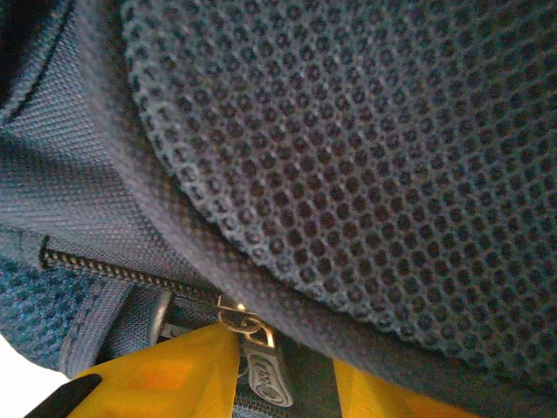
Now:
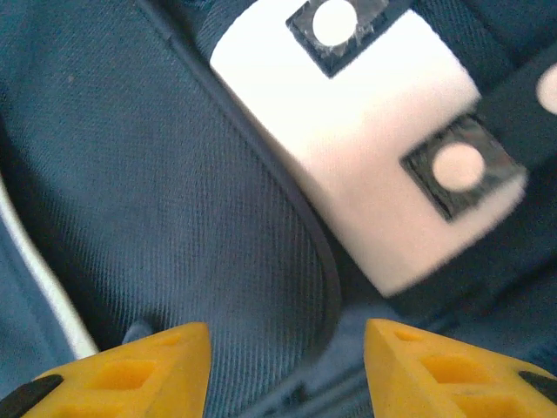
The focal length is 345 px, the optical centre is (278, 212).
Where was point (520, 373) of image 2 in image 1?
on the gripper
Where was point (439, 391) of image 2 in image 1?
on the gripper
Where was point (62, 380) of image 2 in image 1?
on the gripper
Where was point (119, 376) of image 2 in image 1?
on the gripper
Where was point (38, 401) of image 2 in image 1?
on the gripper
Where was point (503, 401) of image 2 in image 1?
on the gripper
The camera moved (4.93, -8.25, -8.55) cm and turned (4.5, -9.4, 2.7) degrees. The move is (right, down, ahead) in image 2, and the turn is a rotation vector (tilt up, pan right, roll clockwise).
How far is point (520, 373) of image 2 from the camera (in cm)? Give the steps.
In image 1: it moves with the camera, so can't triangulate
Depth by eye ~ 6.1 cm
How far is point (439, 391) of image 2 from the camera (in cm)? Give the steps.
In image 1: it moves with the camera, so can't triangulate
Depth by eye ~ 5.7 cm
